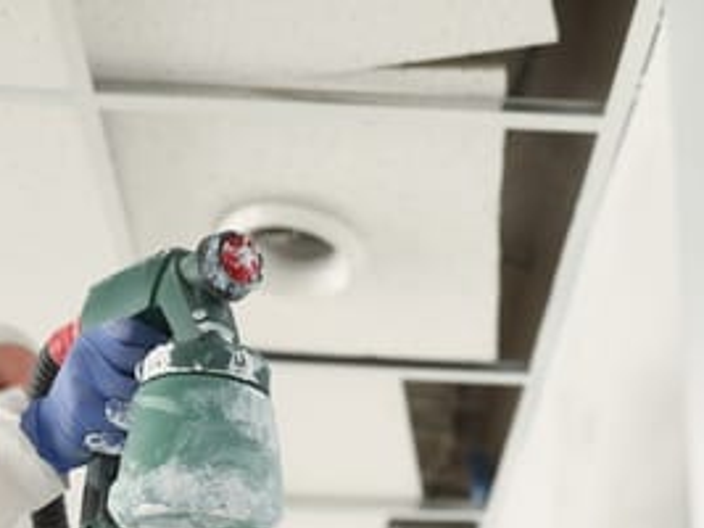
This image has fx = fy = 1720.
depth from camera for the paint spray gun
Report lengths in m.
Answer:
1.34 m
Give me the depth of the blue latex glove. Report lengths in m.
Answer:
1.48 m
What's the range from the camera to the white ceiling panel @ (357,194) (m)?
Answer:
2.29 m
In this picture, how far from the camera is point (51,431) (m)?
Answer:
1.53 m
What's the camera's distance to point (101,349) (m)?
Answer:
1.45 m
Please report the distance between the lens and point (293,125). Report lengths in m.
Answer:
2.15 m
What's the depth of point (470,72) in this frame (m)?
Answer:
2.08 m
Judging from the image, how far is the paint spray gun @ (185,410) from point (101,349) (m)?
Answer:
0.15 m
